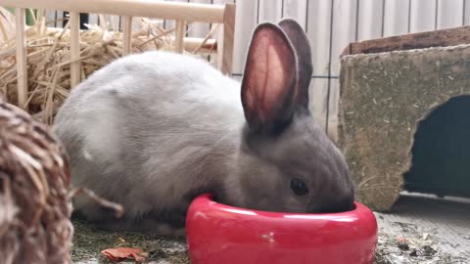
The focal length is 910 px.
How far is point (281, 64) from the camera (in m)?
0.75
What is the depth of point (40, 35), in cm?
109.8
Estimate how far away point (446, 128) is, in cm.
116.4
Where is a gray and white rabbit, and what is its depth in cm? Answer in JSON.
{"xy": [201, 136], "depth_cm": 80.6}
